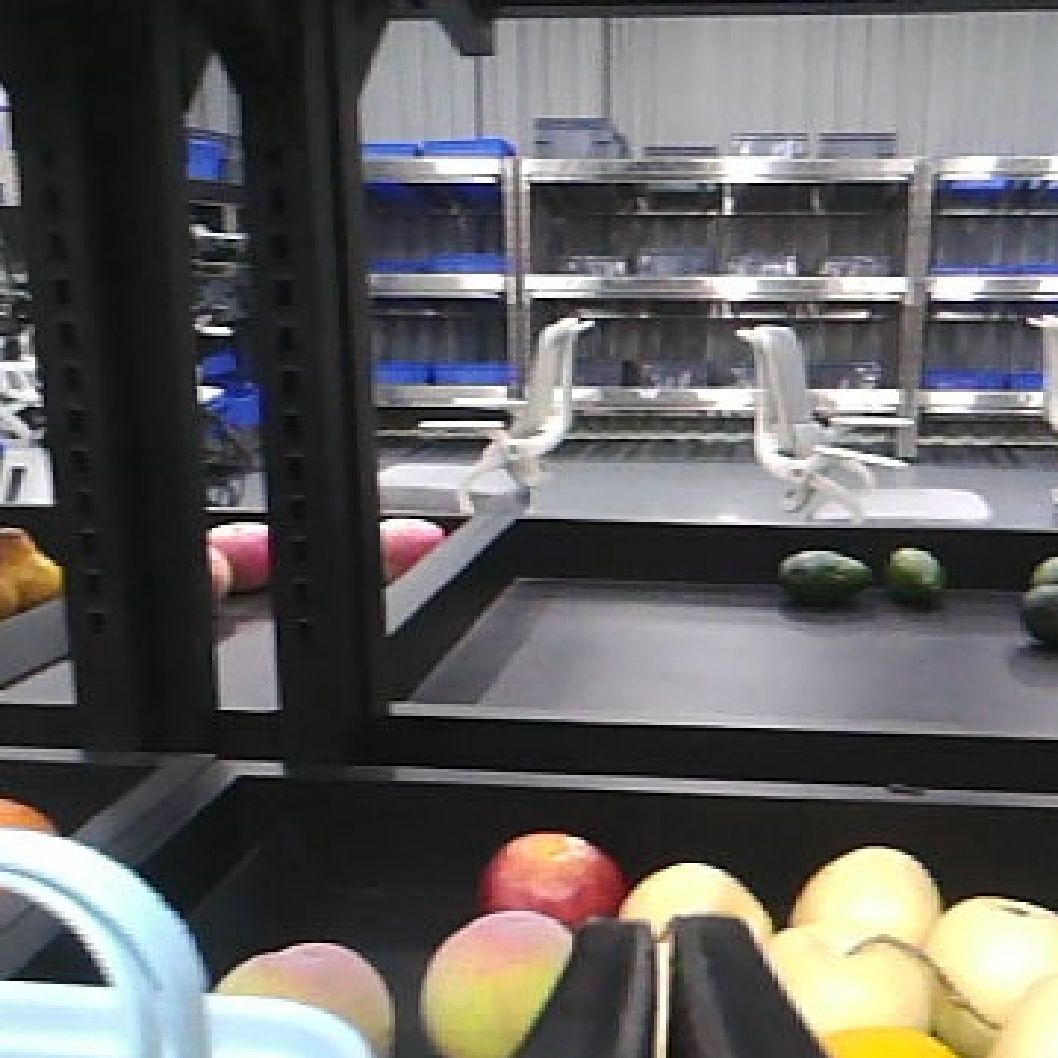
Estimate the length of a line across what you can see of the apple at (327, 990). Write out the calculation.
Actual size ≈ 6.6 cm
Edges: (254, 958), (392, 1018)
Apparent size = √((392 − 254)² + (1018 − 958)²) = 150 px
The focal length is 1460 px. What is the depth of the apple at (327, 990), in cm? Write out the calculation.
Distance from the camera = focal length × actual size / apparent size = 1460 × 6.6 / 150 = 64.2 cm
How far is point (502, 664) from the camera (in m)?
1.297
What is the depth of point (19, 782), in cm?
89.7
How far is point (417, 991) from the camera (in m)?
0.758
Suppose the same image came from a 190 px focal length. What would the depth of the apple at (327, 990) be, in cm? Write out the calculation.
Distance from the camera = focal length × actual size / apparent size = 190 × 6.6 / 150 = 8.4 cm
